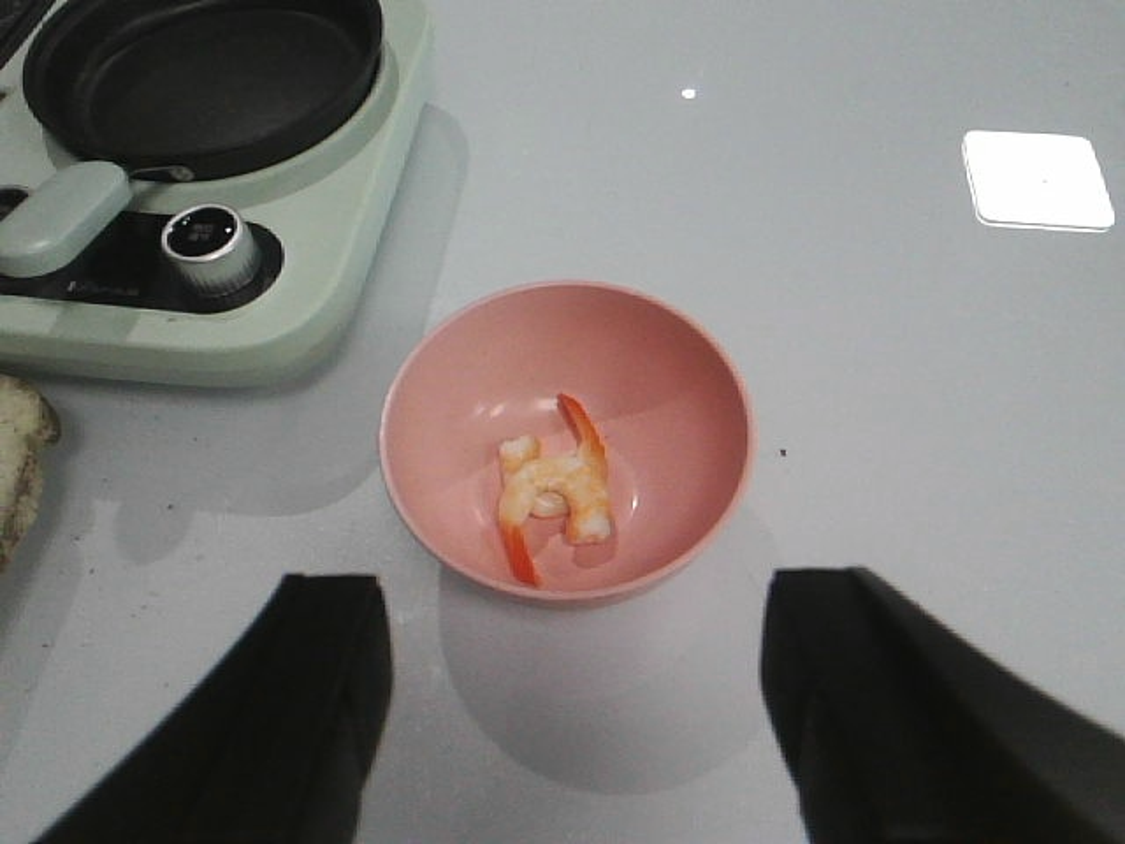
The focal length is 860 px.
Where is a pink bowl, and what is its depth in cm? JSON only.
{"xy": [479, 385], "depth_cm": 35.6}
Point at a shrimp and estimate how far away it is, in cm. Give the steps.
Position in the image: (575, 475)
Edges: (501, 493), (608, 484)
Size in pixels = sqrt((608 - 501)**2 + (493 - 484)**2) = 107 px
Physical size ~ 4.3 cm
Distance = focal length * physical size / size in pixels = 860 * 4.3 / 107 = 34.6 cm
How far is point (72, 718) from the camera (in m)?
0.316
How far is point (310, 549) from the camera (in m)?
0.352
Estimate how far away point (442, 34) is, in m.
0.540
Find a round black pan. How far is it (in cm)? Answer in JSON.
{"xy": [220, 88], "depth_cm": 42.5}
